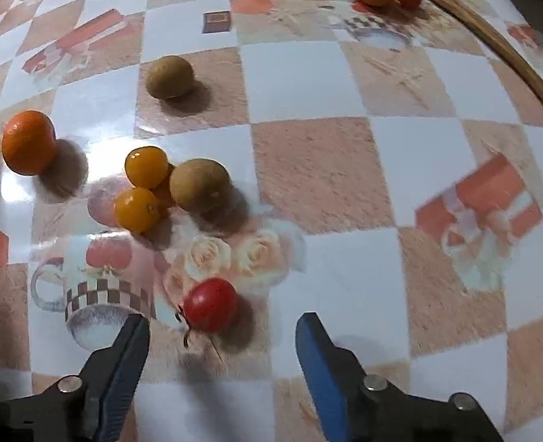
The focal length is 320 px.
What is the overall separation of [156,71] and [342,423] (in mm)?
175

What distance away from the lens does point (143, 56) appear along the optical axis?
186mm

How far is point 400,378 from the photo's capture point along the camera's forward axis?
0.432 feet

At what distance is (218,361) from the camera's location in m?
0.133

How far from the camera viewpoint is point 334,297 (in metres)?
0.143

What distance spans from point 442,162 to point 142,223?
16.2cm

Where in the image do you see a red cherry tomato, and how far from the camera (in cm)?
(211, 304), 12.4 cm

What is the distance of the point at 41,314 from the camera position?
0.447 feet

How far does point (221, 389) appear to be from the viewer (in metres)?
0.130

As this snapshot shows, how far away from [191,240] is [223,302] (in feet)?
0.126

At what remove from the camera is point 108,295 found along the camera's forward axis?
0.462 ft

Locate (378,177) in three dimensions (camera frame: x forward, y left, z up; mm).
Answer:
(160, -56, 23)

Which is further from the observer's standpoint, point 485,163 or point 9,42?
point 9,42

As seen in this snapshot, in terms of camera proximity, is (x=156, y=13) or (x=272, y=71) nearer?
(x=272, y=71)

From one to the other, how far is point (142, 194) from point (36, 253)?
3.08 inches

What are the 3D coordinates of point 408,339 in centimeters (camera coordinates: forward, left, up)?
(13.7, -6.7, -5.4)

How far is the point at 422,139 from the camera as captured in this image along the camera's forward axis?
168 millimetres

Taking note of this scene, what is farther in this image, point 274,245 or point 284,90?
point 284,90
